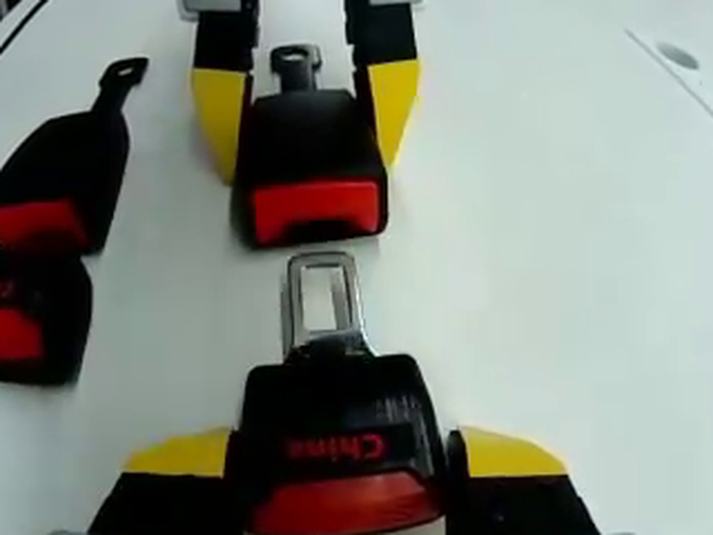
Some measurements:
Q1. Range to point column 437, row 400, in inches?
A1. It's roughly 5.5in from the lens.

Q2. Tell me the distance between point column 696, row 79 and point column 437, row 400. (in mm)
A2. Just about 330mm.

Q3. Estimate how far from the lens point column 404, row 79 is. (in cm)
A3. Roughly 17.5cm.

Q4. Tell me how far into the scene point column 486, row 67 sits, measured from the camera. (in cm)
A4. Point column 486, row 67 sits about 25.2cm away.

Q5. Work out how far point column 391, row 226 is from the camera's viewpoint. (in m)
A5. 0.178m, roughly.

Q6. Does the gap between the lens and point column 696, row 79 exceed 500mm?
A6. No

